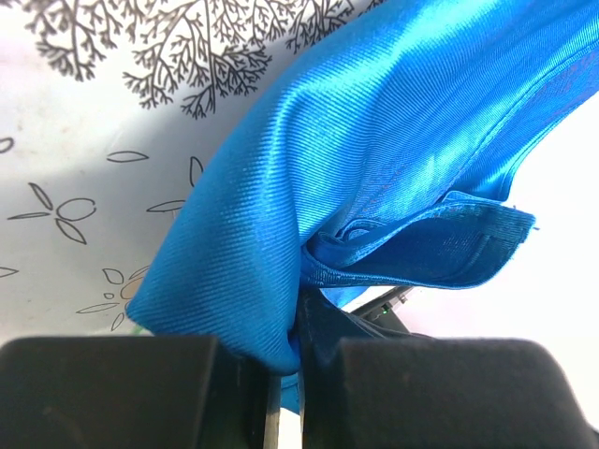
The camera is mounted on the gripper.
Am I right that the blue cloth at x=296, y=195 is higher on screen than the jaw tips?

Yes.

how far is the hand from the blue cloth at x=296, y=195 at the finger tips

Right now, the blue cloth at x=296, y=195 is 2.7 inches from the gripper tips.

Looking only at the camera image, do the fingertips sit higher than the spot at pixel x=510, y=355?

Yes.

